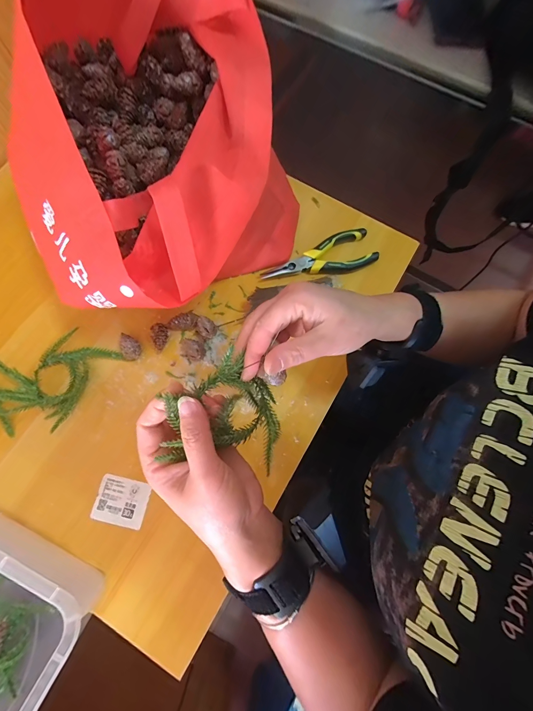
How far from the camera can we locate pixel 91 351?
389 mm

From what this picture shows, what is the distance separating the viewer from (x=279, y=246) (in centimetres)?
40.4

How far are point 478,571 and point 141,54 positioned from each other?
0.563m

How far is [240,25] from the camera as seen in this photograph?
34.2cm

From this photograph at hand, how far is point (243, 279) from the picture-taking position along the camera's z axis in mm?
423

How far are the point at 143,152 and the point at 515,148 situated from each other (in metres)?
0.619

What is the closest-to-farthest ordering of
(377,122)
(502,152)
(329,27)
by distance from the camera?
(329,27)
(502,152)
(377,122)

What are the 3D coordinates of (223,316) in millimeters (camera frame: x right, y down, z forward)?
(-57, -52, 409)

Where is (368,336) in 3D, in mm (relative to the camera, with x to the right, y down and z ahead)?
(80, -15, 240)

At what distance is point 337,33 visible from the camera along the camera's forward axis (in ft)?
1.568

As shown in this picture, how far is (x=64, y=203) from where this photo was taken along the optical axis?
0.853 feet

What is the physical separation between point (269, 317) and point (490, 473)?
178mm

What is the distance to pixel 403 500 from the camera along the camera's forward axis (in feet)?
0.745

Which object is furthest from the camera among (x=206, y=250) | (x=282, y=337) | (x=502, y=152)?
(x=502, y=152)

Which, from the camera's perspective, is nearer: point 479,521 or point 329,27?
point 479,521

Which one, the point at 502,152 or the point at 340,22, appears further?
the point at 502,152

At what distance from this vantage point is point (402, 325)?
25.0 cm

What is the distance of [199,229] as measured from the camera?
0.305 m

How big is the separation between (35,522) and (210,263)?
1.124ft

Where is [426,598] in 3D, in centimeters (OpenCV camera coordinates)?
(9.4, 14.3, 18.1)

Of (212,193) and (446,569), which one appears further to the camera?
(212,193)

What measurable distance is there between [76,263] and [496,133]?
0.655 meters

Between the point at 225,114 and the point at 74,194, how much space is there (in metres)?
0.172
